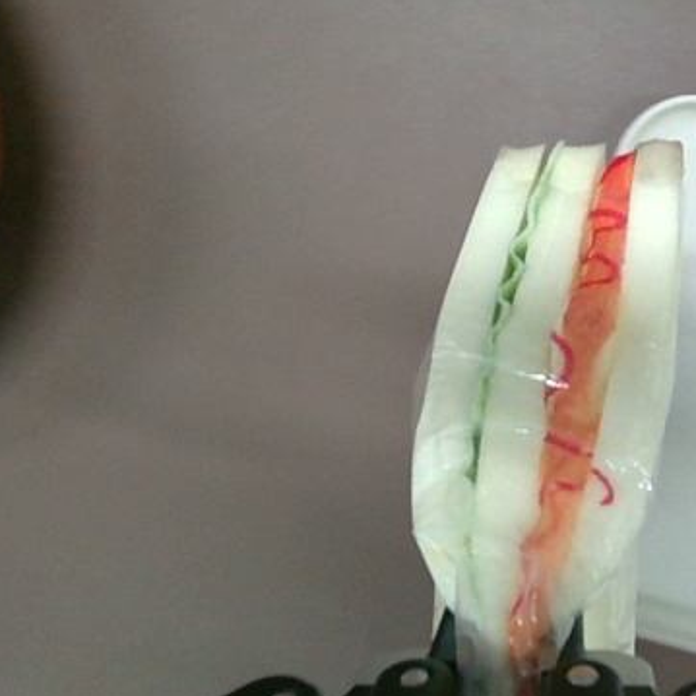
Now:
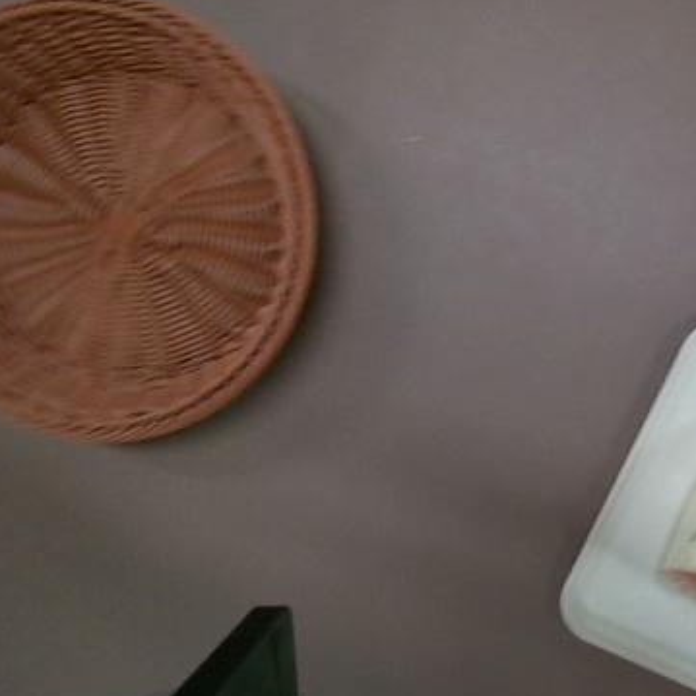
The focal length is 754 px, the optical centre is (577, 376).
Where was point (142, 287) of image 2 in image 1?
out of view
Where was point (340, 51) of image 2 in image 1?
out of view
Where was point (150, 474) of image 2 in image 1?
out of view
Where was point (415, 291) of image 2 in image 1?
[190, 130]
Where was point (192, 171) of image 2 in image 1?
out of view
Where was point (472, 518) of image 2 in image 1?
[352, 458]
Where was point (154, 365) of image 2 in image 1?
out of view
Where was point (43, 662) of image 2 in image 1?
out of view
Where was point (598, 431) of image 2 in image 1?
hidden
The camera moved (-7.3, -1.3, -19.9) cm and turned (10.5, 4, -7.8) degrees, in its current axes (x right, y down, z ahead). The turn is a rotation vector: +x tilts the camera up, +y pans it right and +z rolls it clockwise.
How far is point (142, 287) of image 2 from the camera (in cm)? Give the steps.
Match in image 1: out of view, so can't triangulate
Estimated depth: about 53.3 cm
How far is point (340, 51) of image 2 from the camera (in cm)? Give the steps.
Match in image 1: out of view, so can't triangulate
Estimated depth: about 53.4 cm
